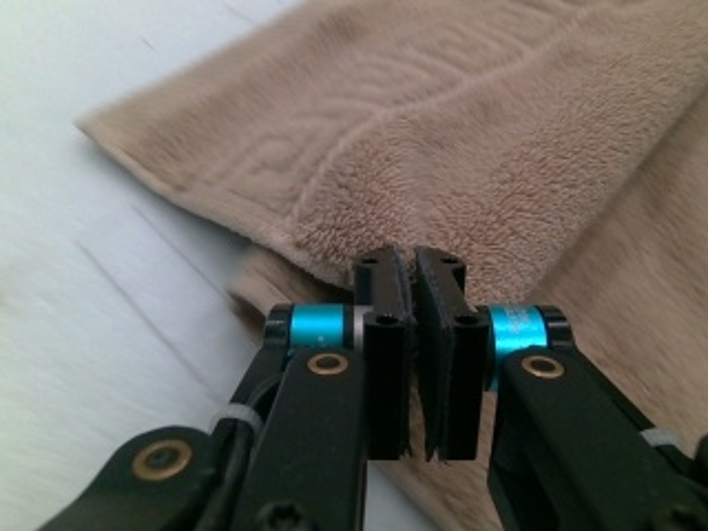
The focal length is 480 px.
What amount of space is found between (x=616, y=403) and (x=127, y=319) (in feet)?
0.395

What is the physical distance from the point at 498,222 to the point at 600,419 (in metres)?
0.092

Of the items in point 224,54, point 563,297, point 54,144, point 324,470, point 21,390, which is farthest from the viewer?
point 224,54

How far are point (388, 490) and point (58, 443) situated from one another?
0.262 feet

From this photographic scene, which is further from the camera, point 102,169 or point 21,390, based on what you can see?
point 102,169

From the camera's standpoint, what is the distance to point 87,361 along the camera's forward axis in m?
0.127

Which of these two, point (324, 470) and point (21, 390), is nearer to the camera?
point (324, 470)

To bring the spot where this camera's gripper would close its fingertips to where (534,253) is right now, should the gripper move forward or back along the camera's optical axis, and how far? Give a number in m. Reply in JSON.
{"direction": "forward", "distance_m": 0.026}

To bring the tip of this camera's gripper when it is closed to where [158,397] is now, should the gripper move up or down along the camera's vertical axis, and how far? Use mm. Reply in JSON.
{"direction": "down", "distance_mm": 26}

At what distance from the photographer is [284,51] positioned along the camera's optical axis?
0.195 meters

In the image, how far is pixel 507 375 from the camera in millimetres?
70

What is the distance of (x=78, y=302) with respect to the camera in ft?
0.444

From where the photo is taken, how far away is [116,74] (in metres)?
0.185

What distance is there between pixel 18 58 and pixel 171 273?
0.118 m

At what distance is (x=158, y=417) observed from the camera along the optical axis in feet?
0.398

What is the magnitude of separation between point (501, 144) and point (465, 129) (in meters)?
0.014

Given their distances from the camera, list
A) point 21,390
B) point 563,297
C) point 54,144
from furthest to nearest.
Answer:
1. point 54,144
2. point 563,297
3. point 21,390

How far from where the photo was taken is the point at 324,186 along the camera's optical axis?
141 mm

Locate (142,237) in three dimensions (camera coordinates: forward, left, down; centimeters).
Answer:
(14.8, 6.5, -0.9)

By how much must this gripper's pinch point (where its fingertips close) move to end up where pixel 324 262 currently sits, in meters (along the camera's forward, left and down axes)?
(0.013, 0.019, -0.008)

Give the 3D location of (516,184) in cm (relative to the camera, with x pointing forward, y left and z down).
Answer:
(15.9, -5.4, -2.7)

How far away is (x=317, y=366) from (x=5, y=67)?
189mm

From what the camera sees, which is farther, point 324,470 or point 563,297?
point 563,297

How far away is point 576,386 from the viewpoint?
66mm

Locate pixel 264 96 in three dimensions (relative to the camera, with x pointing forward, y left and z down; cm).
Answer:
(18.3, 3.4, -6.4)

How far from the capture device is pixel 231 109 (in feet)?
0.584

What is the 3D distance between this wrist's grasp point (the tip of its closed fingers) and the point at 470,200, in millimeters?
55
